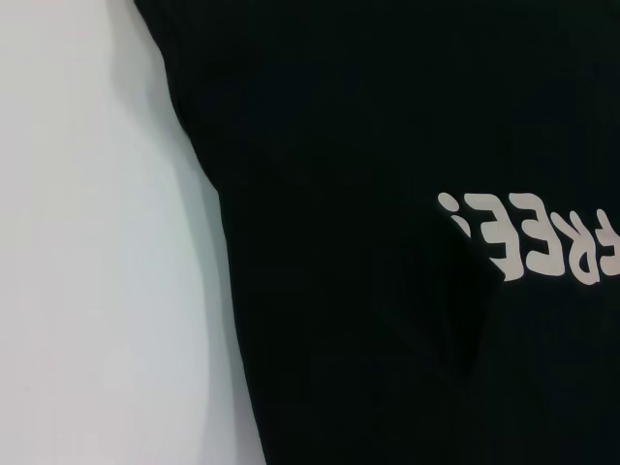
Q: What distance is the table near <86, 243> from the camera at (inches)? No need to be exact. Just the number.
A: 8
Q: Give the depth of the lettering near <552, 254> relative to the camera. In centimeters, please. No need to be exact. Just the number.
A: 35
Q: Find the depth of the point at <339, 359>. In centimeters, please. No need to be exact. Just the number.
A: 25
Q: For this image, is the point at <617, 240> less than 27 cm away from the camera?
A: no
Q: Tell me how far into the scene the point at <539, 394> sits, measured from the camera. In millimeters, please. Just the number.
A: 306
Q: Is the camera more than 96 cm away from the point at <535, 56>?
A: no
